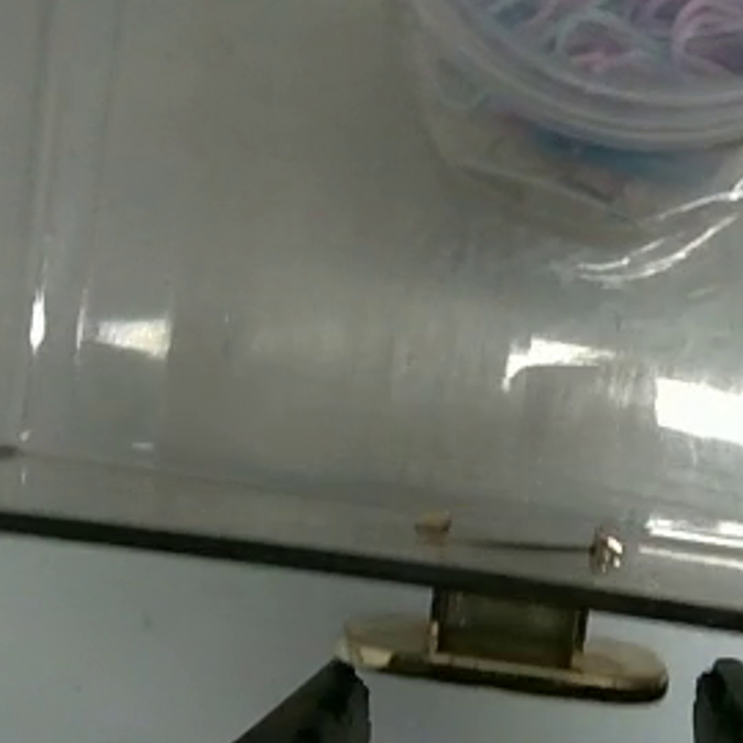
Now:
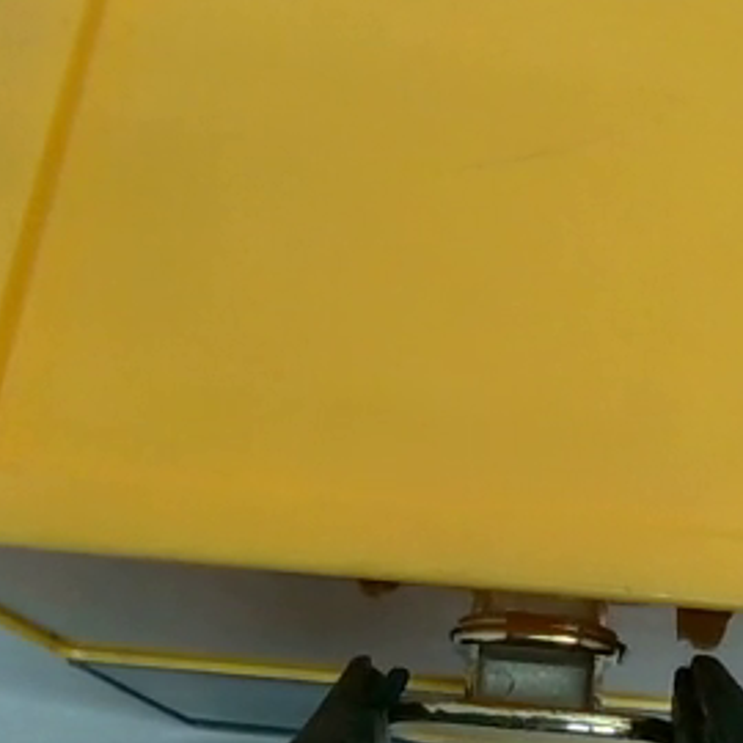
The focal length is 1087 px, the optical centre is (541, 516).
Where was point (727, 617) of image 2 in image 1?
moved
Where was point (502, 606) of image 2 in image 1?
moved
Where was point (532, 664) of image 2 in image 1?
moved
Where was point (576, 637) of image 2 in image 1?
moved
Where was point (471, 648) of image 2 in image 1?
moved
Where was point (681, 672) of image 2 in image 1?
on the gripper
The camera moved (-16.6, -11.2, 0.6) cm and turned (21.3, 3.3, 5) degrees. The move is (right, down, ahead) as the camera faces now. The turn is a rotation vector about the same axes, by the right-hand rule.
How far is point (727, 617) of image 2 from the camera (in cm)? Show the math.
In image 1: it moved, so can't triangulate
Depth ≈ 12.7 cm
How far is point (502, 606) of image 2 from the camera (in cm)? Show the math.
In image 1: it moved, so can't triangulate
Depth ≈ 13.1 cm
